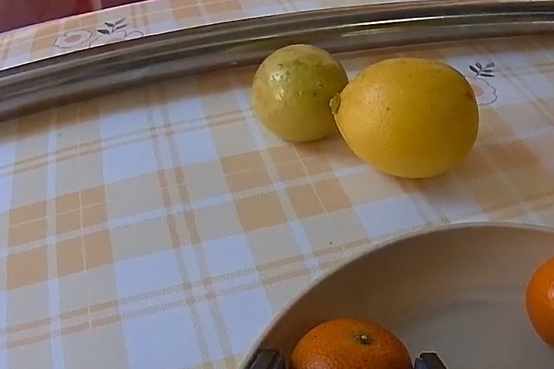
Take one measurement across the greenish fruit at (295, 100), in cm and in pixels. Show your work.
Physical size ~ 4.8 cm
Edge pixels: (286, 141), (308, 44)
Size in pixels = sqrt((308 - 286)**2 + (141 - 44)**2) = 99 px
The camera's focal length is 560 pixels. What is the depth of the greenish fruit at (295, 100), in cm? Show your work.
Distance from the camera = focal length * physical size / size in pixels = 560 * 4.8 / 99 = 27.2 cm
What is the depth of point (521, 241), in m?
0.21
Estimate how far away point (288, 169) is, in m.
0.26
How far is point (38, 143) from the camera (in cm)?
26.2
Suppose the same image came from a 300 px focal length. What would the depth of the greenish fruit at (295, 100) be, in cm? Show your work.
Distance from the camera = focal length * physical size / size in pixels = 300 * 4.8 / 99 = 14.5 cm
